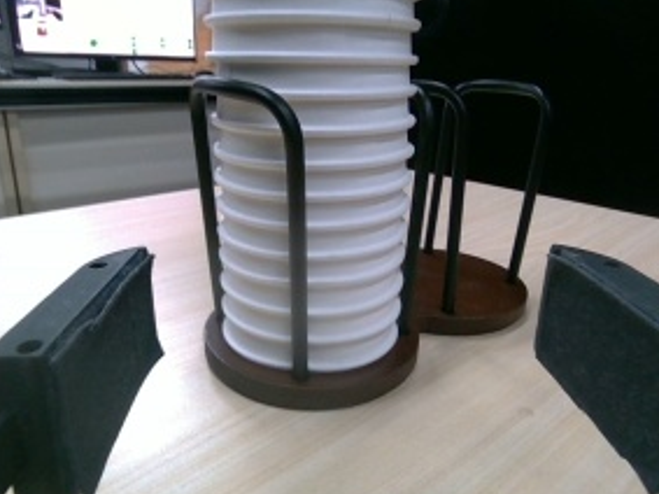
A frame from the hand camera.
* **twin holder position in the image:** [473, 297]
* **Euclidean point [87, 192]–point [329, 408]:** 141.7 centimeters.
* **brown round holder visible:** True.
